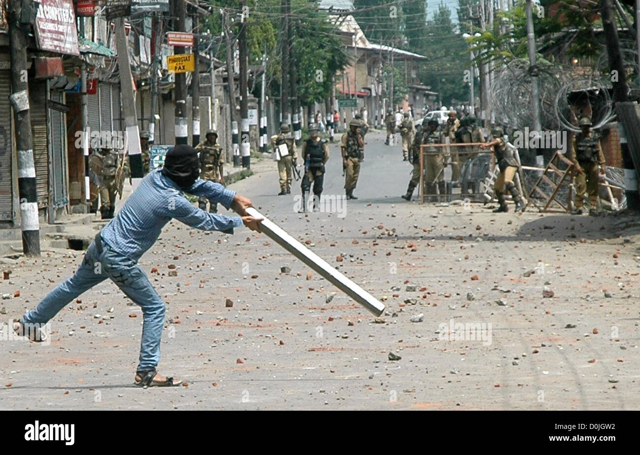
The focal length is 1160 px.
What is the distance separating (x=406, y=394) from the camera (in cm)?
762

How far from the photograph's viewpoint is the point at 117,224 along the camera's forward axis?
816cm

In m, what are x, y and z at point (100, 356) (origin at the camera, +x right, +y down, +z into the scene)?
(-1.87, 1.10, 9.84)

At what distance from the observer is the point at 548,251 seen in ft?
56.7

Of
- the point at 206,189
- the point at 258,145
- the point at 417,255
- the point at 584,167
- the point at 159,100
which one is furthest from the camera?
the point at 258,145

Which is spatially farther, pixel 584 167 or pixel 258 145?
pixel 258 145

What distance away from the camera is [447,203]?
1059 inches

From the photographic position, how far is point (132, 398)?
25.2 feet

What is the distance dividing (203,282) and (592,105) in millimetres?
16760

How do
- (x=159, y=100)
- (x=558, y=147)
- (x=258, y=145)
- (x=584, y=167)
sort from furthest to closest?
1. (x=258, y=145)
2. (x=159, y=100)
3. (x=558, y=147)
4. (x=584, y=167)

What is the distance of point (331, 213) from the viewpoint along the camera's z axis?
79.6 ft

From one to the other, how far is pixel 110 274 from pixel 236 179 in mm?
30010

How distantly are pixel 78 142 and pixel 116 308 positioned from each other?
44.3 ft

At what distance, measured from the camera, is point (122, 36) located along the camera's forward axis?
26.1 m

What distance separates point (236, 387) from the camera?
8.12 m

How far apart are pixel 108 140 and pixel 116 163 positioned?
4.87m

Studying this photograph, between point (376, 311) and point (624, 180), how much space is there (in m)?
14.6

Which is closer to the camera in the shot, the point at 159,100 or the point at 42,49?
the point at 42,49

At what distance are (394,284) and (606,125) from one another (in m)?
15.4

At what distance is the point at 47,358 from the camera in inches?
385

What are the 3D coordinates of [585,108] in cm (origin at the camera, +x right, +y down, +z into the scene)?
(645, -291, 2819)

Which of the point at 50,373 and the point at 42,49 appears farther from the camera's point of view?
the point at 42,49

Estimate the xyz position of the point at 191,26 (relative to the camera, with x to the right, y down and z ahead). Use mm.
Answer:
(-4074, -6374, 36781)
